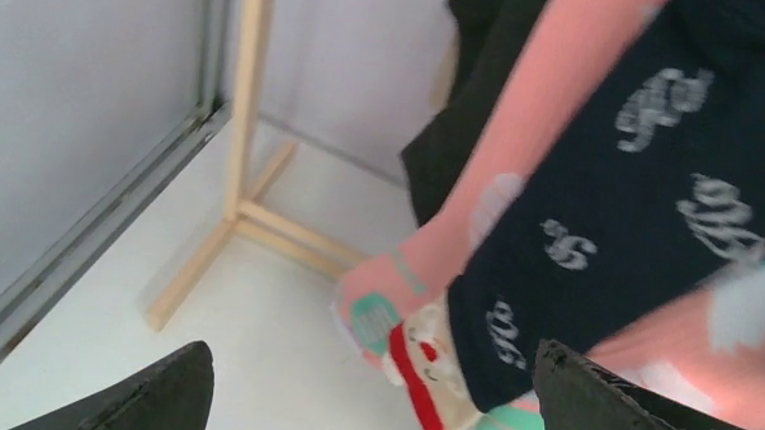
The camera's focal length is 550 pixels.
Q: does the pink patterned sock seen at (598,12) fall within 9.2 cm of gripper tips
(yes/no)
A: no
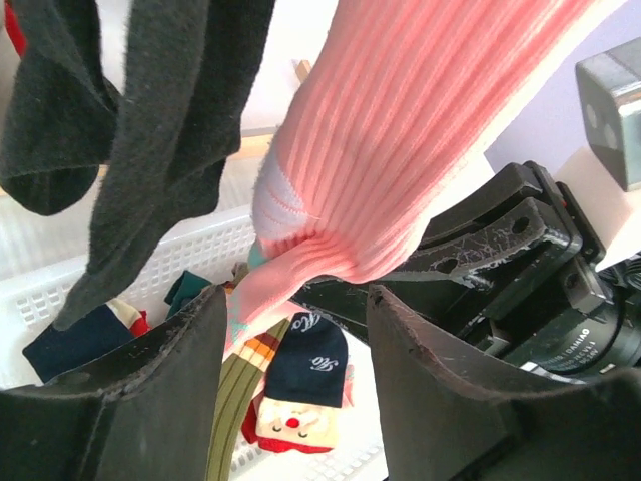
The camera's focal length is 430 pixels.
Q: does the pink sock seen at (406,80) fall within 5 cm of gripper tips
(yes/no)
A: no
